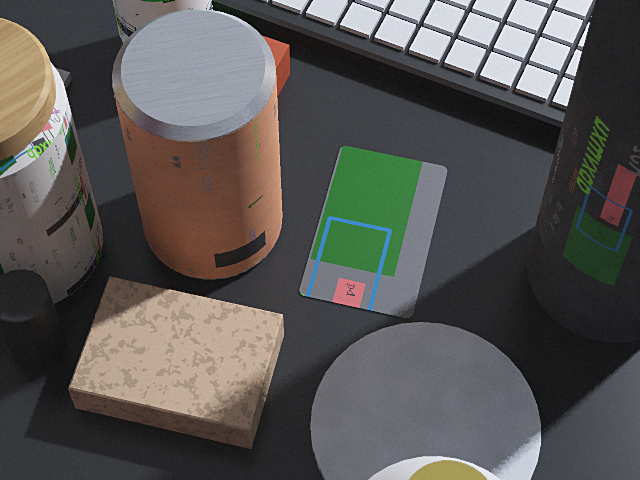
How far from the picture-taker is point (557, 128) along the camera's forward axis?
2.195 feet

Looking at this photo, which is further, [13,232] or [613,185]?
[13,232]

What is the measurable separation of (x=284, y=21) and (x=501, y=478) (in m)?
0.260

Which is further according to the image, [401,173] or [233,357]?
[401,173]

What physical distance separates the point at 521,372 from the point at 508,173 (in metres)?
0.106

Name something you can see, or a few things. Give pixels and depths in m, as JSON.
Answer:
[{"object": "box", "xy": [178, 362], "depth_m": 0.593}]

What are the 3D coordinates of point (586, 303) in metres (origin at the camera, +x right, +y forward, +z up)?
(0.117, 0.599, -0.028)

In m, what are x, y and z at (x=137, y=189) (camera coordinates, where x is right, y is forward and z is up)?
(-0.080, 0.598, 0.022)

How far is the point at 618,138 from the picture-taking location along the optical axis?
49.9cm

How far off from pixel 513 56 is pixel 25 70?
0.262m

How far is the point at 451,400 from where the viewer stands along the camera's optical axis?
60.3 centimetres

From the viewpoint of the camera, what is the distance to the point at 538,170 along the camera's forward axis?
26.34 inches

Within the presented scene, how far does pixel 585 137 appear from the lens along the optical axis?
519 millimetres

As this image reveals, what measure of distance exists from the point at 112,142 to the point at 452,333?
19.5 centimetres

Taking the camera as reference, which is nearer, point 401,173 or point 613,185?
point 613,185

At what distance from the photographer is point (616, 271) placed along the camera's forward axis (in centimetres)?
56.8

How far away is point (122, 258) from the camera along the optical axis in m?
0.644

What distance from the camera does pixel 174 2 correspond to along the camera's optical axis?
631mm
